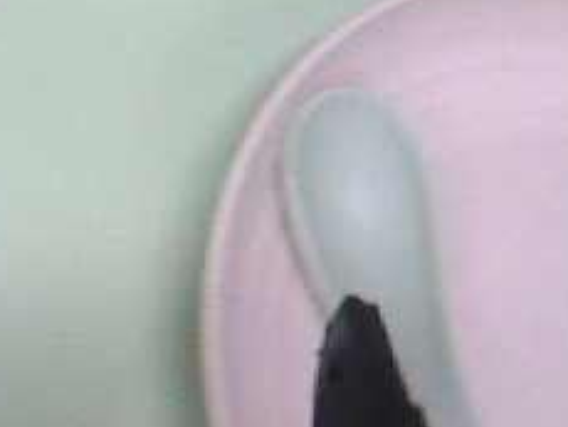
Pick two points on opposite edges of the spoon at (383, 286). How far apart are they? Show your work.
True size ≈ 2.8 cm
Edge pixels: (320, 301), (436, 275)
Size in the image = √((436 - 320)² + (301 - 275)²) = 119 px
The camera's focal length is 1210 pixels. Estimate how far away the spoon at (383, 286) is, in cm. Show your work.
Distance = focal length × true size / size in the image = 1210 × 2.8 / 119 = 28.5 cm
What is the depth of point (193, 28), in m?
0.305
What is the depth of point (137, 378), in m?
0.265
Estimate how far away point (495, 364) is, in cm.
28.2
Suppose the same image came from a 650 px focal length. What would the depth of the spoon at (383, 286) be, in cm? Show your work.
Distance = focal length × true size / size in the image = 650 × 2.8 / 119 = 15.3 cm
